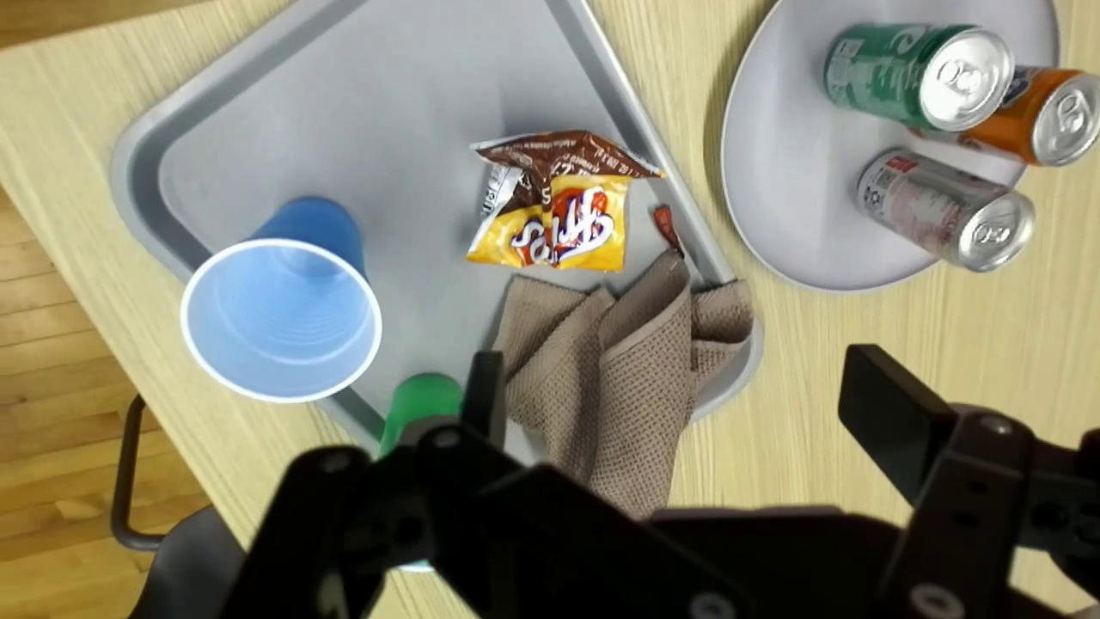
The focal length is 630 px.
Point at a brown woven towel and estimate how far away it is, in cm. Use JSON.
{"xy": [613, 362], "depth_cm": 43.1}
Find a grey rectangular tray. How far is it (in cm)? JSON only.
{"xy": [341, 108], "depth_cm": 38.3}
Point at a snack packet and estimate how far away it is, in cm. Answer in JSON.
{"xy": [563, 173], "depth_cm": 38.0}
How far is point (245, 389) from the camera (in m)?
0.321
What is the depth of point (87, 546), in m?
1.333
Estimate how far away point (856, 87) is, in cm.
40.2
